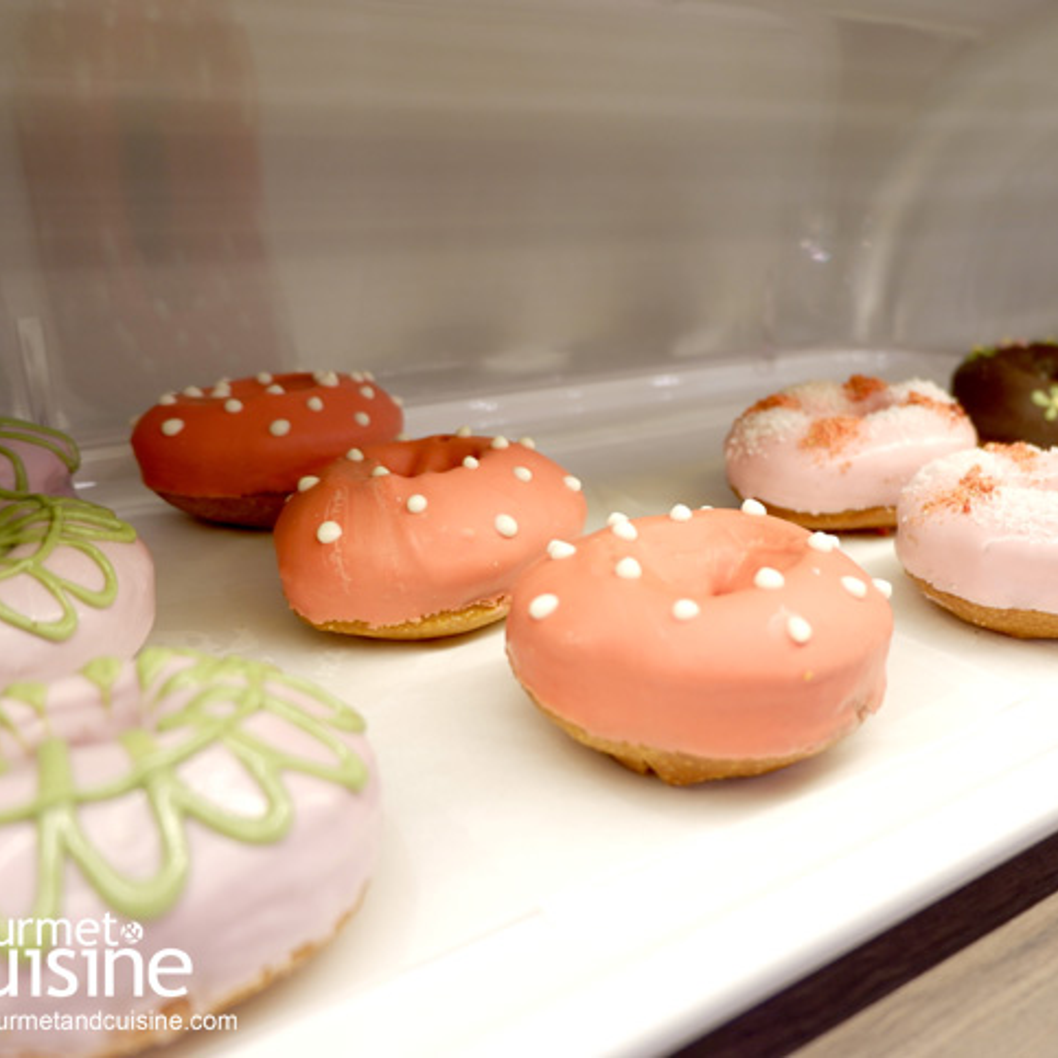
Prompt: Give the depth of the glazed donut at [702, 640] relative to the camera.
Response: 30.0 cm

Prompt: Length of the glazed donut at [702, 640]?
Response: 8.4 cm

